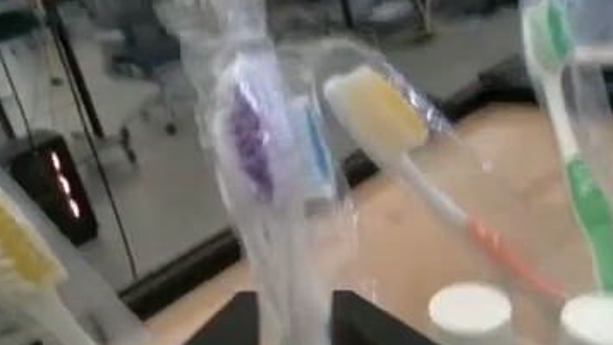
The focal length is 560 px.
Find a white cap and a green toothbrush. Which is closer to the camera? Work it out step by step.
White cap: pixel (469, 304), depth ≈ 15.7 cm
Green toothbrush: pixel (546, 35), depth ≈ 20.8 cm
Comparison: 15.7 < 20.8
Closer: white cap
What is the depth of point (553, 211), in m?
0.35
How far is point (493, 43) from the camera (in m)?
3.49
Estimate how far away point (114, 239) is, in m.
2.38
